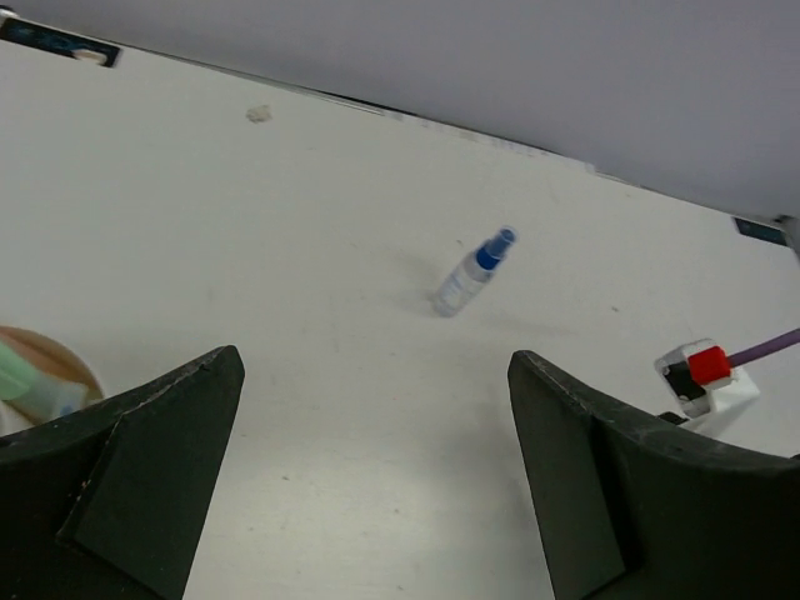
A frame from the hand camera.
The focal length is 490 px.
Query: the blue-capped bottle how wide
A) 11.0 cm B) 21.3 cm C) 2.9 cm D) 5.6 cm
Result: C
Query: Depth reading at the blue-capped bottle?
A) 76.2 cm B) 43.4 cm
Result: B
